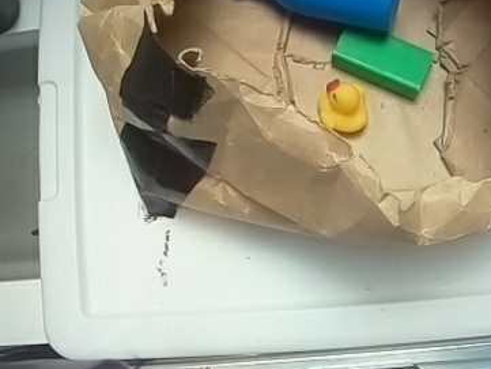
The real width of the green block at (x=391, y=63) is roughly 32 millimeters.
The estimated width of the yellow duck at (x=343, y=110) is 30 millimeters.
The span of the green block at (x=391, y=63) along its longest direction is 60 millimeters.
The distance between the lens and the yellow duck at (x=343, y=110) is 281 millimeters.
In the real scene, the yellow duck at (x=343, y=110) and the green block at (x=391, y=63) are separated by 46 millimeters, point to point.
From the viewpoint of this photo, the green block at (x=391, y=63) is 288 millimeters away.
